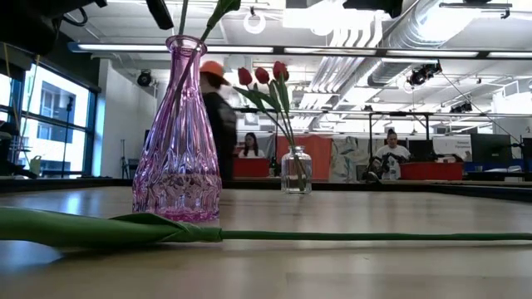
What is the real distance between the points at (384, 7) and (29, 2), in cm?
50.8
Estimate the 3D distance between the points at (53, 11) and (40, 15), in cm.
1.9
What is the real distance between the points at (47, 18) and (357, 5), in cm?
45.9
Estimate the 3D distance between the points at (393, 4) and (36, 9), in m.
0.518
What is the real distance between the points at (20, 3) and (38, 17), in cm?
1.8
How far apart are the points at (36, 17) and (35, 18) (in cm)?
0.3
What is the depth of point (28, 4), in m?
0.286
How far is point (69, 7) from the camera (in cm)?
31.7
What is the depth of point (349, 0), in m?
0.485
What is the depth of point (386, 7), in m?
0.479
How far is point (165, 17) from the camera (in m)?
0.372
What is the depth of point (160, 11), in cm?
36.0
